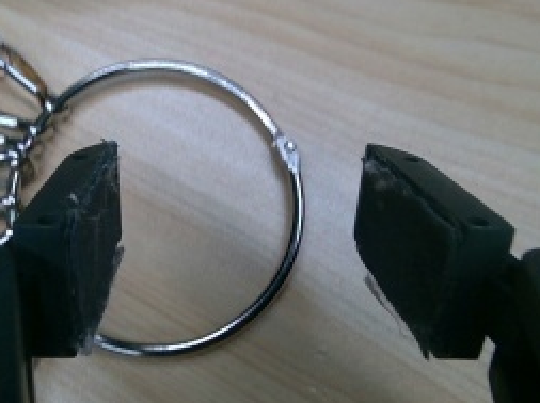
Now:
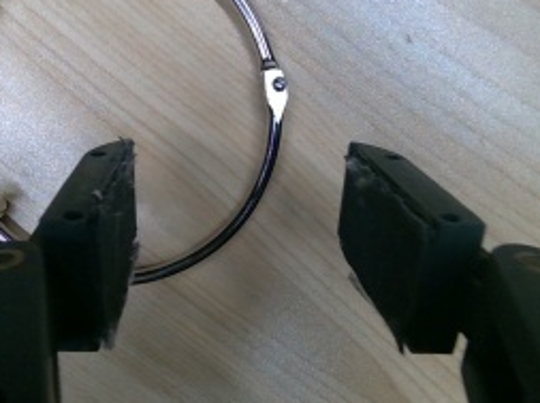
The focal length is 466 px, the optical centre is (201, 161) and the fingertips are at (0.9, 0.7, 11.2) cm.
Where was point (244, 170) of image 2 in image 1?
[277, 225]
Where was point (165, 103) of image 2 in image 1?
[200, 183]
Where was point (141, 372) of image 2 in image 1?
out of view
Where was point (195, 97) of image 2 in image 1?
[223, 173]
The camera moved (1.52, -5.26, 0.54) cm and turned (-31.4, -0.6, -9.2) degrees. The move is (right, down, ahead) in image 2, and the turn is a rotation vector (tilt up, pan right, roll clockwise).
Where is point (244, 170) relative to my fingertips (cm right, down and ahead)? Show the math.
Match in image 1: (277, 225)
Lens distortion: small
With the camera's turn undone = (277, 225) rotated by (31.4, 0.6, 9.2) degrees = (298, -28)
Shift in y = -28 - 170 = -198 px
Pixels from centre = -28 - 161 = -189 px
Depth = (focal length * move down - pixels from centre * move ahead) / shift = (466 * (-5.26) - (-189) * 0.54) / (-198) = (-2451.16 - (-102.06)) / (-198) = -2349.1 / (-198) = 11.9 cm
Right of the camera = (x - centre x) * depth / focal length = (244 - 201) * 11.9 / 466 = 1.1 cm
Down from the camera = (y - centre y) * depth / focal length = (170 - 161) * 11.9 / 466 = 0.2 cm
From the fingertips = (right, down, depth) - fingertips = (1.1, 0.2, 11.9) - (0.9, 0.7, 11.2) = (0.2, -0.5, 0.7) cm
Between the fingers? maybe
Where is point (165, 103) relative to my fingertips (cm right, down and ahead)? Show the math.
Match in image 1: (200, 183)
Lens distortion: small
With the camera's turn undone = (200, 183) rotated by (31.4, 0.6, 9.2) degrees = (224, -93)
Shift in y = -93 - 103 = -196 px
Pixels from centre = -93 - 161 = -254 px
Depth = (focal length * move down - pixels from centre * move ahead) / shift = (466 * (-5.26) - (-254) * 0.54) / (-196) = (-2451.16 - (-137.16)) / (-196) = -2314 / (-196) = 11.8 cm
Right of the camera = (x - centre x) * depth / focal length = (165 - 201) * 11.8 / 466 = -0.9 cm
Down from the camera = (y - centre y) * depth / focal length = (103 - 161) * 11.8 / 466 = -1.5 cm
From the fingertips = (right, down, depth) - fingertips = (-0.9, -1.5, 11.8) - (0.9, 0.7, 11.2) = (-1.8, -2.2, 0.6) cm
Between the fingers? no
